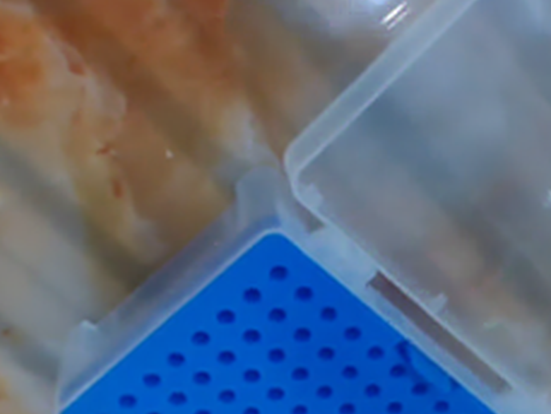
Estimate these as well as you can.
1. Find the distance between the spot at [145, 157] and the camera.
11.1 in.
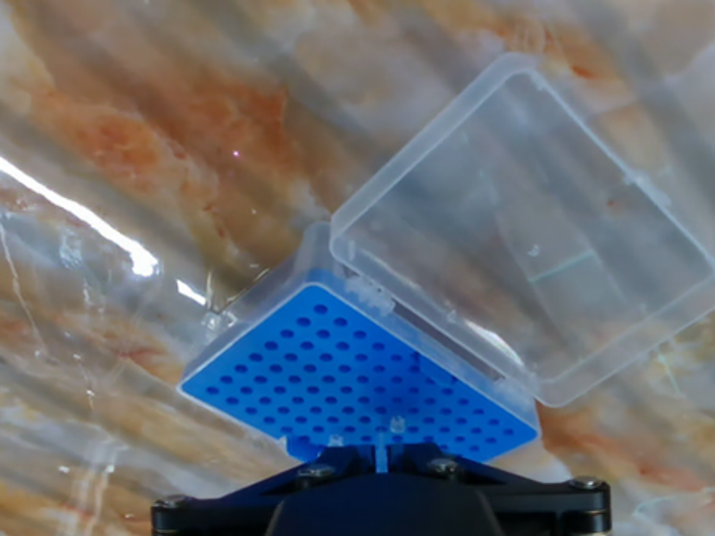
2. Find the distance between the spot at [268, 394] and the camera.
10.7 in.
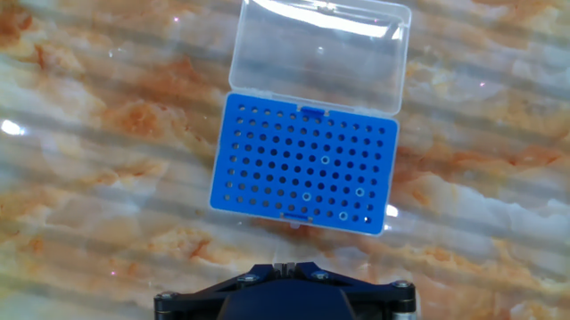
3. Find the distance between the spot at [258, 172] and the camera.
10.9 in.
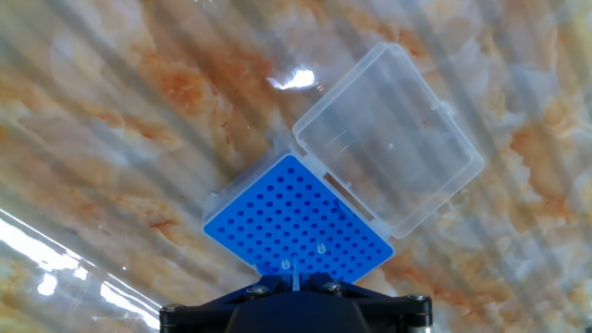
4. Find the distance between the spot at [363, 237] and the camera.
11.9 in.
